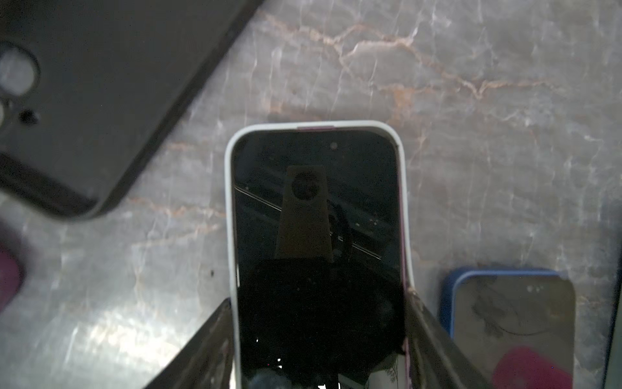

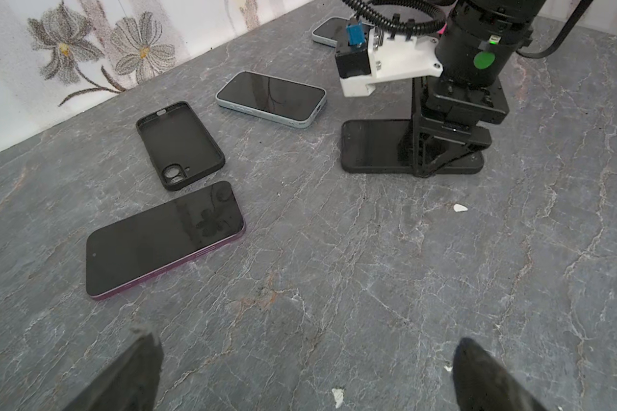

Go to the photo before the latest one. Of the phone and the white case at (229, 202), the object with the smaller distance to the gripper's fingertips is the phone.
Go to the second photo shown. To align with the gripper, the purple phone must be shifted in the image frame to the right.
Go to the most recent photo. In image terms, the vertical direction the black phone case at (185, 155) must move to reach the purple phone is down.
